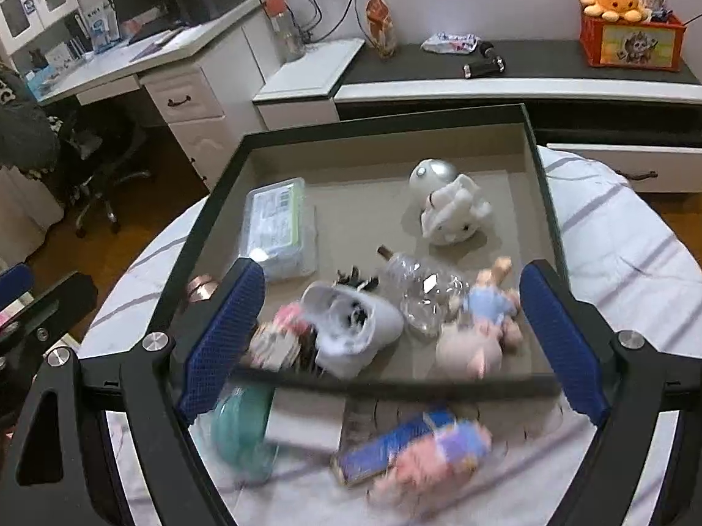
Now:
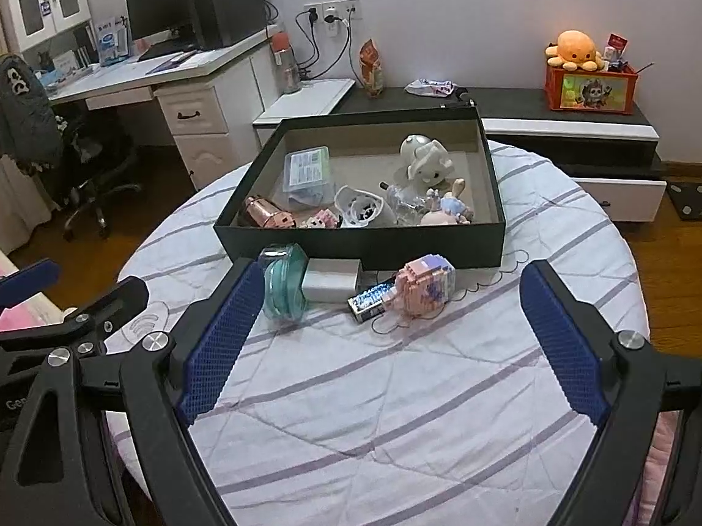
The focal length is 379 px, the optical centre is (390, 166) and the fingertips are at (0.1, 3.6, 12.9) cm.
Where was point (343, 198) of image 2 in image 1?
[317, 295]
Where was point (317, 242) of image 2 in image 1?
[280, 377]
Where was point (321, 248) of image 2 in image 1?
[289, 380]
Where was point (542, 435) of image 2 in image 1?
out of view
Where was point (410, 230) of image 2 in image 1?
[420, 389]
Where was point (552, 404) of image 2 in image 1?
out of view
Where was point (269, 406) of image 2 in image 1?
out of view
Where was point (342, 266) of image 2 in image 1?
[321, 408]
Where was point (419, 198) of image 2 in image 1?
[438, 277]
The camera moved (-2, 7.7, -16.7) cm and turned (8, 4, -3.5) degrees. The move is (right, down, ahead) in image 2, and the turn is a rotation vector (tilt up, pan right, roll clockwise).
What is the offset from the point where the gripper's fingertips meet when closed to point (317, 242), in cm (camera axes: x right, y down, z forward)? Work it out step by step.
Match in image 1: (280, 377)
Lens distortion: too large to triangulate
Depth by eye: about 33.5 cm
Right of the camera: about -6.6 cm
Down from the camera: about 7.0 cm
Offset = (right, down, depth) - fingertips = (-6.6, 7.0, 33.5) - (0.1, 3.6, 12.9) = (-6.7, 3.4, 20.6) cm
Between the fingers? no
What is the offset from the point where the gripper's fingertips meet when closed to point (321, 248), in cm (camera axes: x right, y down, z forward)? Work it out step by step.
Match in image 1: (289, 380)
Lens distortion: too large to triangulate
Depth by eye: about 33.8 cm
Right of the camera: about -6.3 cm
Down from the camera: about 7.6 cm
Offset = (right, down, depth) - fingertips = (-6.3, 7.6, 33.8) - (0.1, 3.6, 12.9) = (-6.4, 4.0, 20.9) cm
Between the fingers? no
